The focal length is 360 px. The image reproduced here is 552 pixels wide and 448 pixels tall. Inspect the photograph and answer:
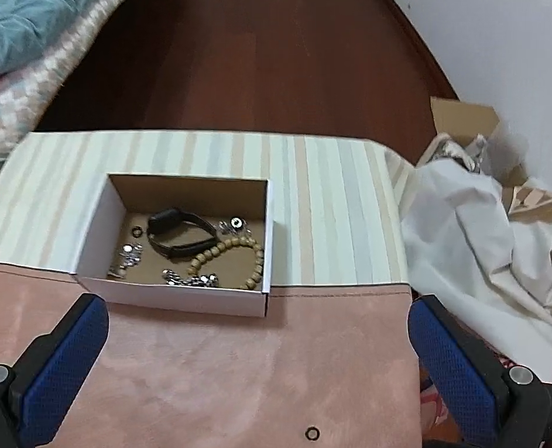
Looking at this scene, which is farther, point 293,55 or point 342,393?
point 293,55

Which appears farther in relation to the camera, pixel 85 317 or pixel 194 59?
pixel 194 59

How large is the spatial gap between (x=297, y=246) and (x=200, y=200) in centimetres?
11.7

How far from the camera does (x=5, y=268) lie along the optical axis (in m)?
0.36

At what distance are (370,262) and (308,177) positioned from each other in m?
0.13

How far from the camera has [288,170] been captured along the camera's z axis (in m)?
0.46

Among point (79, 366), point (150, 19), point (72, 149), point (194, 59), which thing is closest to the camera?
point (79, 366)

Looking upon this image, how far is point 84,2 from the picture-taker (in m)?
0.71

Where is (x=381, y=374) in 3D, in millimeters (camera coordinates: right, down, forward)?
(105, 150, 327)

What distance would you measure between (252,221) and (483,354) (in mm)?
345

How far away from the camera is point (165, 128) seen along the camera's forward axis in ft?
3.62

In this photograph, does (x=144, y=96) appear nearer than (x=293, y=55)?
Yes

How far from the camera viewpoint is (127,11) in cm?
158.1

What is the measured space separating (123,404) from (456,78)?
1.37m

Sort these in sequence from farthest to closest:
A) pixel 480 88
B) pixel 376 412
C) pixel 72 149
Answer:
pixel 480 88, pixel 72 149, pixel 376 412

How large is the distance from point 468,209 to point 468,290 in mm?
176

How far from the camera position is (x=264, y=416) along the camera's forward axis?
0.993 feet

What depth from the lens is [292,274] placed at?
38.3 cm

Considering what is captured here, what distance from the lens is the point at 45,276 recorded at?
359 millimetres

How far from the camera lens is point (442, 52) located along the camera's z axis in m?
1.22

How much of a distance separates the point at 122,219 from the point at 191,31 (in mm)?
1385

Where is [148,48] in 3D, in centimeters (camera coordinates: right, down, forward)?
(-55.0, -76.0, 136.9)

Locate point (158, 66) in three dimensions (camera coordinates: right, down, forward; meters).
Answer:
(-0.466, -0.621, 1.286)
